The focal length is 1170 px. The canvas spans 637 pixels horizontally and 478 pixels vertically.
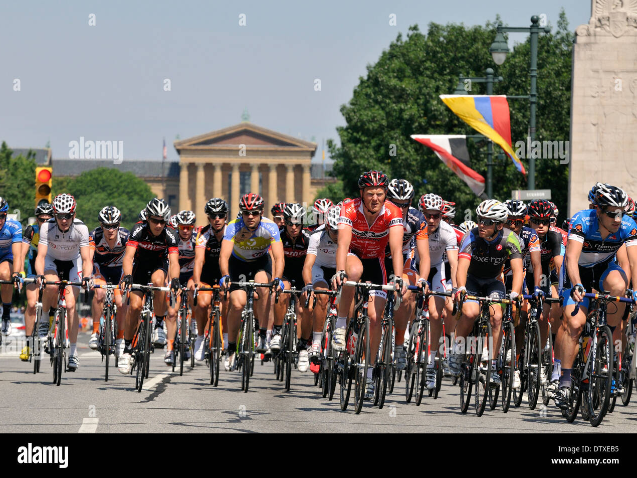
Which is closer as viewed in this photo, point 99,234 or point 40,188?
point 99,234

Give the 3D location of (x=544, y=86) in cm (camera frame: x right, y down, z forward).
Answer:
(883, -597, 4560)

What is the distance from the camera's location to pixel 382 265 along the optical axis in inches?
448

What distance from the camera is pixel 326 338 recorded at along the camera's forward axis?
1205cm

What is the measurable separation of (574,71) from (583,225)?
1695cm

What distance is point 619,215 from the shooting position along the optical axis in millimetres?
10422

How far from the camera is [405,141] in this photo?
163 feet

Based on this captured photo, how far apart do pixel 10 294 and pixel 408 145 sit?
35139 millimetres

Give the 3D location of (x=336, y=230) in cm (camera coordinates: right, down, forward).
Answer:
(20, -10, 1303)

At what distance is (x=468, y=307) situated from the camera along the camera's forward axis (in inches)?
453

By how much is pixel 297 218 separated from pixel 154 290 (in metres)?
2.18

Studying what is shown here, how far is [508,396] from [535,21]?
15.7 metres

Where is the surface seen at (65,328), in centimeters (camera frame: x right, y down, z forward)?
(-295, 104, 1360)

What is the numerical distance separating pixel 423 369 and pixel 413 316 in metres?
1.87

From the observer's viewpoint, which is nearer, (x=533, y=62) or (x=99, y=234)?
(x=99, y=234)

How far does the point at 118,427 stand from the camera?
9.24 m

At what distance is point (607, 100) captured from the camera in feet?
87.9

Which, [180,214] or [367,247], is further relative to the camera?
[180,214]

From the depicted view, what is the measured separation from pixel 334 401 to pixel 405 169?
3614cm

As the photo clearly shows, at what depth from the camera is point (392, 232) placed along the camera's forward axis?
10.7m

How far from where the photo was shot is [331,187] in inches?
2628
